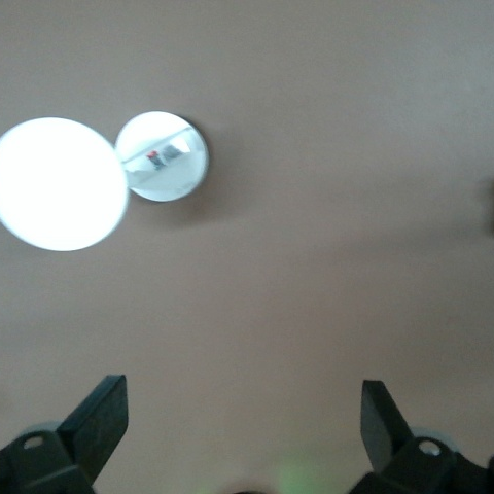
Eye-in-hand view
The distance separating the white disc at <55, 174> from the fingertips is 0.287 metres.
